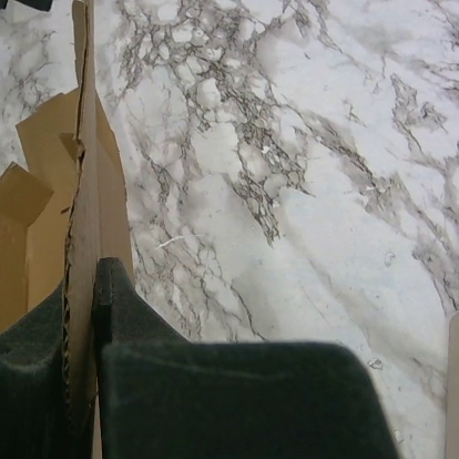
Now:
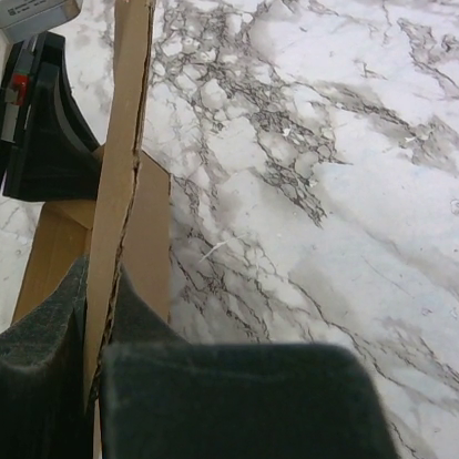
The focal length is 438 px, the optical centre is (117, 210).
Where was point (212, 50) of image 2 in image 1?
[218, 49]
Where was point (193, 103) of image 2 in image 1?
[187, 96]
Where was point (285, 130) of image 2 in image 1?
[265, 147]
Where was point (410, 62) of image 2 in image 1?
[390, 118]
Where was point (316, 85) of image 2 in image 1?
[304, 114]
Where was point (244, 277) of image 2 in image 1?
[192, 273]
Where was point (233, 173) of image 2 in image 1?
[207, 174]
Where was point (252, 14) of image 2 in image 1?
[265, 26]
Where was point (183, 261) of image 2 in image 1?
[140, 244]
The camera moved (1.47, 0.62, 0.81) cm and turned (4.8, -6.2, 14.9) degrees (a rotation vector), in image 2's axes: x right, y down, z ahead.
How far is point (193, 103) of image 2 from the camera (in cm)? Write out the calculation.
Same point in image 1: (187, 96)
Lens distortion: small
Without the rotation = (187, 96) rotated by (-4.8, 6.2, -14.9) degrees = (207, 112)
Shift in x = 207 - 193 = 14 px
Pixels from centre = 207 - 117 = 90 px
Depth = (focal length × move right - pixels from centre × move ahead) / shift = (438 × 1.47 - 90 × 0.81) / 14 = (643.86 - 72.9) / 14 = 570.96 / 14 = 40.8 cm
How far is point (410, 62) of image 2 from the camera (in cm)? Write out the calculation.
Same point in image 1: (390, 118)
Lens distortion: too large to triangulate
Depth by eye ≈ 35.1 cm
